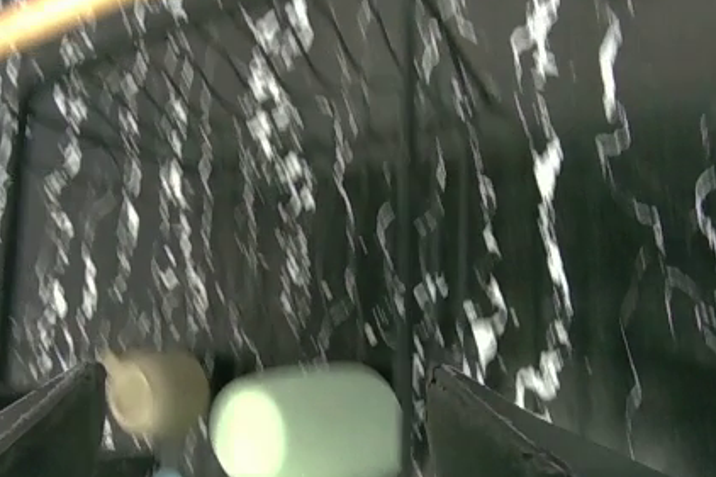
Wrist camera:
Annotating this image, I draw a line starting at the beige handled mug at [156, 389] and ending at the gripper. Does it head left or right?
=> right
Which side should I shove the beige handled mug from, right or left, so it slides out of the frame across the closer side edge?
=> right
